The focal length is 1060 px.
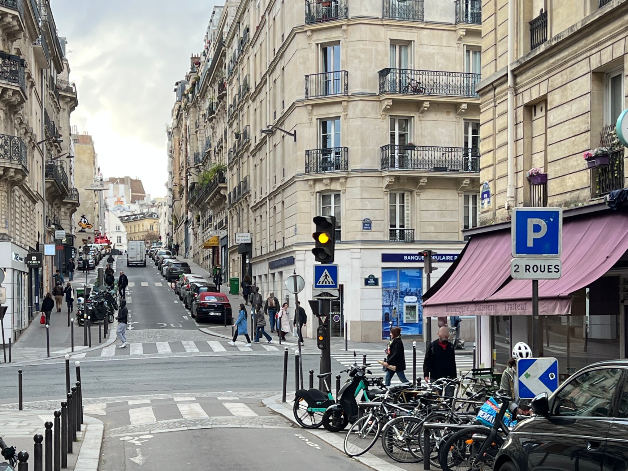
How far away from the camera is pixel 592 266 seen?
16508 millimetres

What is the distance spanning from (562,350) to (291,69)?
30.2 m

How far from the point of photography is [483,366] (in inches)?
909

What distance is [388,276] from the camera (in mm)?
45129

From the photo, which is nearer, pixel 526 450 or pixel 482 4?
pixel 526 450

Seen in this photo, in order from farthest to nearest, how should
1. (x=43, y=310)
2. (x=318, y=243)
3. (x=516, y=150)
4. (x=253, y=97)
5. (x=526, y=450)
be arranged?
(x=253, y=97) → (x=43, y=310) → (x=516, y=150) → (x=318, y=243) → (x=526, y=450)

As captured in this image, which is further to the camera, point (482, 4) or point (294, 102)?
point (294, 102)

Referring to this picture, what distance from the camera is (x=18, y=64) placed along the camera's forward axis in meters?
44.7

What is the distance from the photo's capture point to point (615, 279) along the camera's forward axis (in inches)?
705

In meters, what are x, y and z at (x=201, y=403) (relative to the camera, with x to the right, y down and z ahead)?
(-2.38, 3.57, 22.12)

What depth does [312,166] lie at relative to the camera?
46.2 m

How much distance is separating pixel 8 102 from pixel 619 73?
3202 centimetres

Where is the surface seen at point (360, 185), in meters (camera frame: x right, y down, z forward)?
(1.97, -2.09, 45.39)

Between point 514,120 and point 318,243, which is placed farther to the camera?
point 514,120

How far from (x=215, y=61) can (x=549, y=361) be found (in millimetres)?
71605

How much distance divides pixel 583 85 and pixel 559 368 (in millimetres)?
5350

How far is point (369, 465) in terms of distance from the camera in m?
13.7

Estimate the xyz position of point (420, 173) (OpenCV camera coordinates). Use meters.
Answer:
(4.48, -2.57, 45.27)

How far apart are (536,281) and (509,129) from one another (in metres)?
10.3

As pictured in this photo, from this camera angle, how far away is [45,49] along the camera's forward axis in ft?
213

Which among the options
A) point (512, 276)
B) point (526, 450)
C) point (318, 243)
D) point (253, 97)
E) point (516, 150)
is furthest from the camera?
point (253, 97)

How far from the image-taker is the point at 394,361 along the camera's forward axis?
1733 cm

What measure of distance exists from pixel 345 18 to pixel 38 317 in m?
22.7
